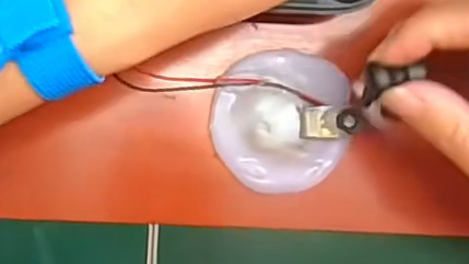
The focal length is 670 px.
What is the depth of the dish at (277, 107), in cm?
29.5
